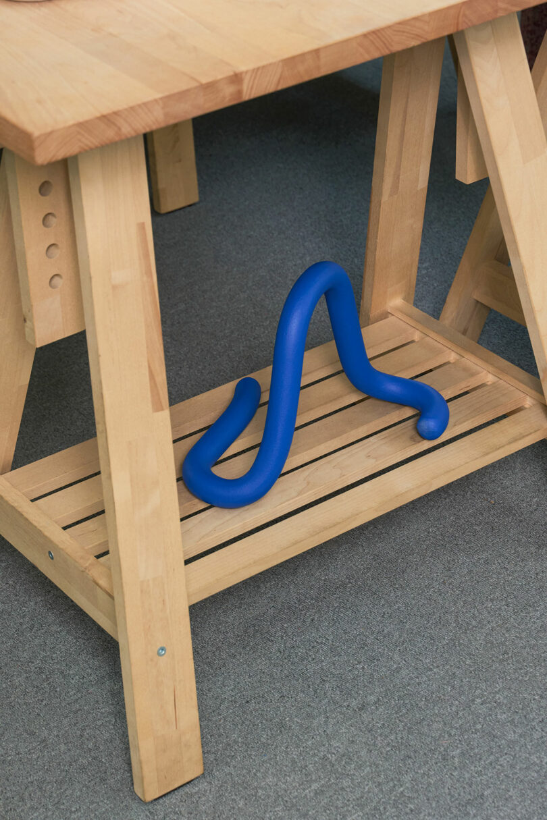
Tell me how far into the scene the wooden table leg located at (138,462) sits, measured from the camera. Measure in m.
Answer: 1.55 meters
The wooden table leg located at (138,462) length? Measure in m.
Answer: 0.67 meters
i wonder if the blue squiggly sculpture is wider than 0.2 meters
Answer: yes
What's the minimum gripper opening that fits around the wooden table leg located at (138,462)? Measure in m.
Answer: 0.07 meters
